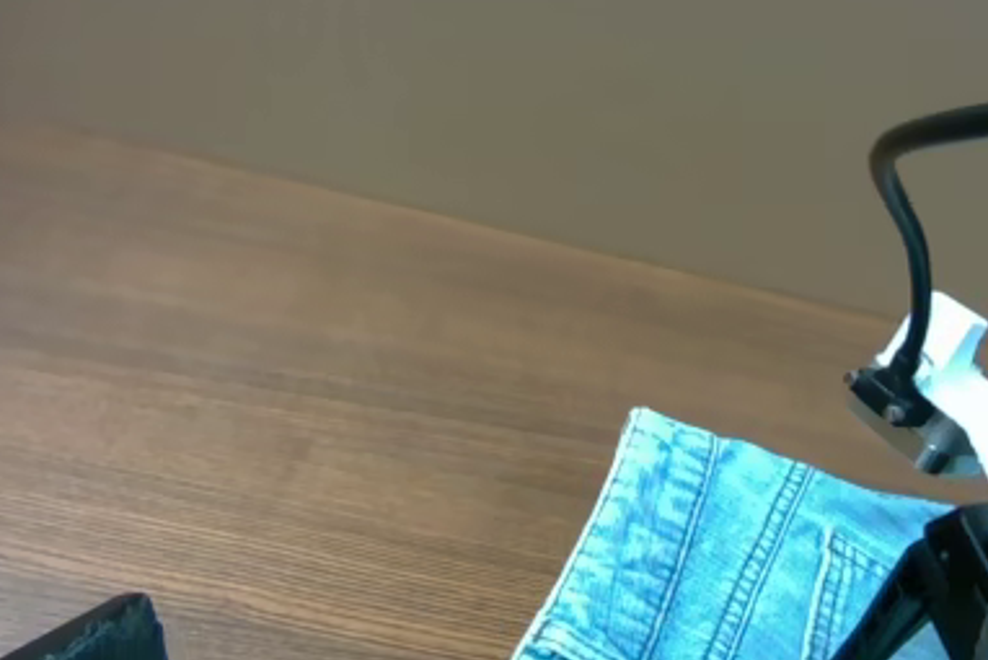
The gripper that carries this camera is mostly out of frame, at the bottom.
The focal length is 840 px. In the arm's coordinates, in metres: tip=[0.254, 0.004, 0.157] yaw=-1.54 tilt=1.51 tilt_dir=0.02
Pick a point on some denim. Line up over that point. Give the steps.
Denim: pixel (735, 555)
Spot straight below the gripper: below the image
Offset right in the image ≈ 0.103 m
Offset up in the image ≈ 0.191 m
Image right, in the arm's axes = (cos(yaw), sin(yaw)) = (cos(-1.54), sin(-1.54)) = (0.031, -1.000)
Image up, in the arm's axes = (-sin(yaw), cos(yaw)) = (1.000, 0.031)
Move = offset right · image right + offset up · image up = 0.103 · (0.031, -1.000) + 0.191 · (1.000, 0.031) = (0.194, -0.097) m
Goal = tip + move = (0.254, 0.004) + (0.194, -0.097) = (0.448, -0.093) m
Distance to move = √(0.194² + (-0.097)²) = 0.217 m
Already lined up (within 0.02 m)? 0.217 ≥ 0.02, so no
